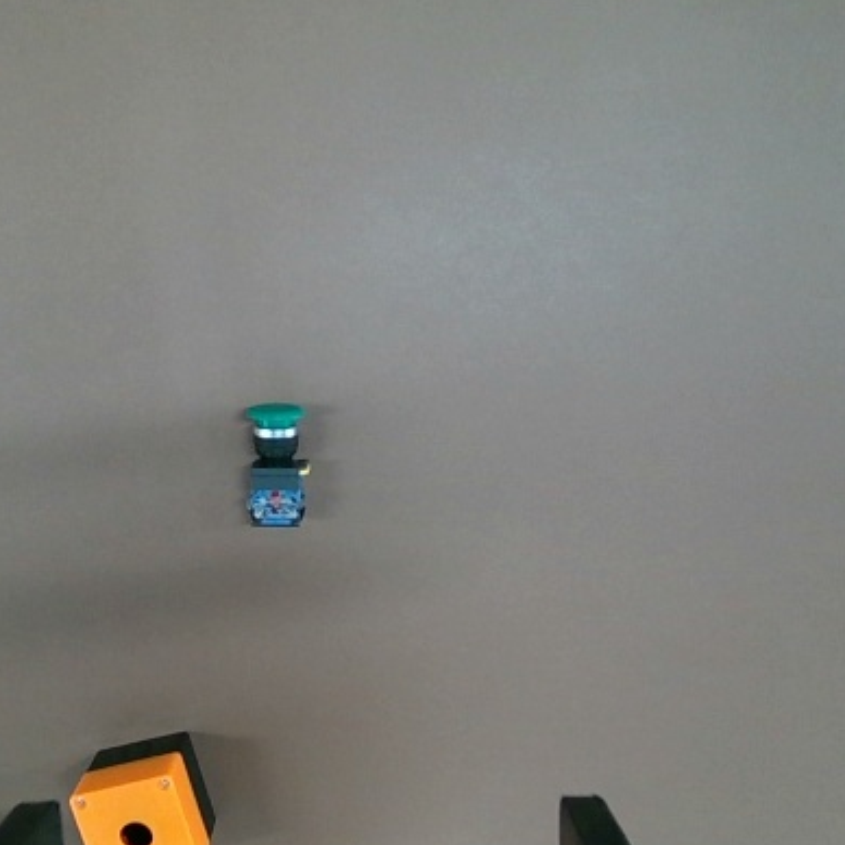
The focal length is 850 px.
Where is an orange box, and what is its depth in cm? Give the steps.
Location: (142, 813)
Edge pixels: (80, 829), (207, 800)
Size in the image = sqrt((207 - 80)**2 + (829 - 800)**2) = 130 px
True size ~ 8.7 cm
Depth = focal length * true size / size in the image = 850 * 8.7 / 130 = 56.9 cm
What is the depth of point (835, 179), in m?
0.539
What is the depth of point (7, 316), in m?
0.550
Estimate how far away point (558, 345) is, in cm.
56.1
